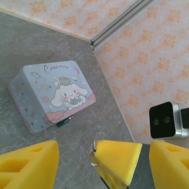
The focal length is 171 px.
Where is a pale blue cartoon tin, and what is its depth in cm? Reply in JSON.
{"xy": [52, 94], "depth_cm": 35.1}
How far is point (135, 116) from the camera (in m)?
0.742
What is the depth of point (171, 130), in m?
0.185
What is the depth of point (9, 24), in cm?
45.8
